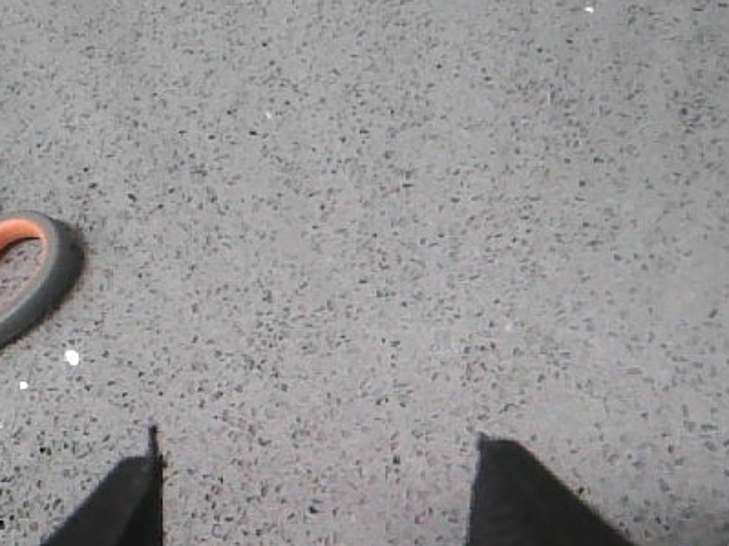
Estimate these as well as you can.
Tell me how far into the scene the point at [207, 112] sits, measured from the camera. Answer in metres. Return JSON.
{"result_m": 0.333}

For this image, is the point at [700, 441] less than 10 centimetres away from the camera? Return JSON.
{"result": false}

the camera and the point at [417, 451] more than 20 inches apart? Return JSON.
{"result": false}

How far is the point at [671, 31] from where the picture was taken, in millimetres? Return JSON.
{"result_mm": 315}

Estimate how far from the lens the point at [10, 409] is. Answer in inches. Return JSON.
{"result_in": 11.2}

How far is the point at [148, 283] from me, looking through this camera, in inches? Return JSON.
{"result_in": 11.8}

